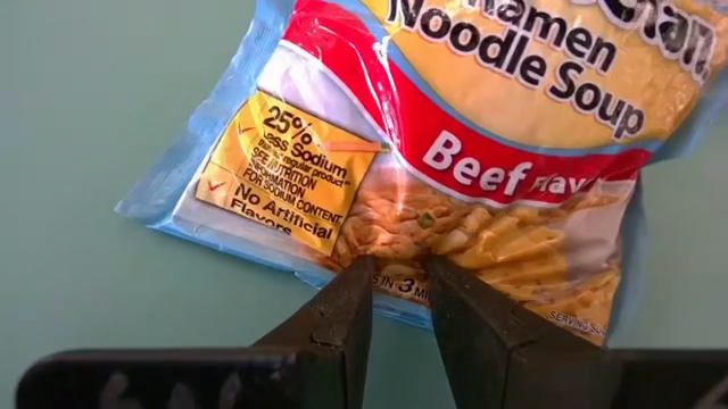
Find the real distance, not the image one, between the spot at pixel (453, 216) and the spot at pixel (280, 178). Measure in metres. Roughly 0.042 m in a straight line.
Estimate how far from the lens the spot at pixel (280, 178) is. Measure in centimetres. Around 8.6 cm.
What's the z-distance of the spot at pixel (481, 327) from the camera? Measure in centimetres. Roughly 6.8 cm.
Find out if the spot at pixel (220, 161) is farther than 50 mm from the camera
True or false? true
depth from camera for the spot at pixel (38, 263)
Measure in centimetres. I'd say 8.1 cm.
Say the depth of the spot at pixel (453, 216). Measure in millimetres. Its depth is about 90 mm.
